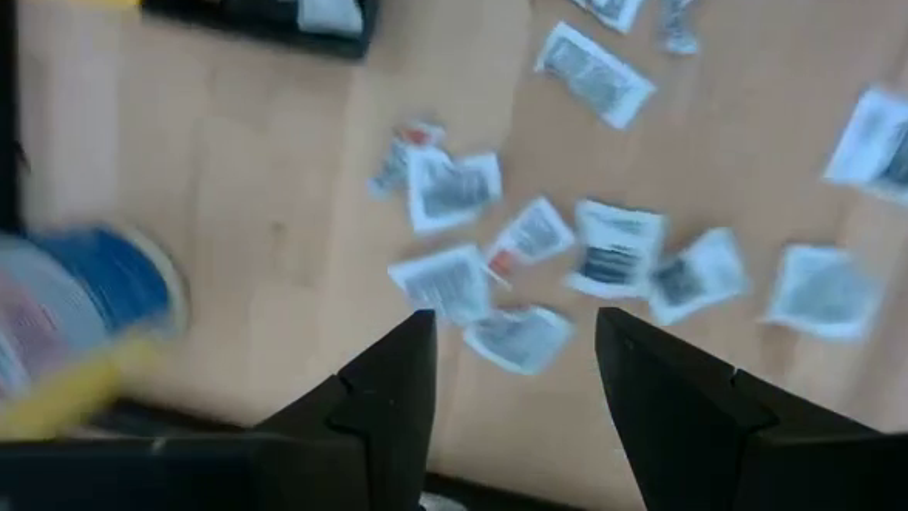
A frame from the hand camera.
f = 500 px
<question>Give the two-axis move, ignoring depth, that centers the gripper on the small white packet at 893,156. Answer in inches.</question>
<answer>right by 8.6in and up by 0.2in</answer>
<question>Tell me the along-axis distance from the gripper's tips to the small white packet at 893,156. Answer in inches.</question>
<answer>about 6.7in</answer>
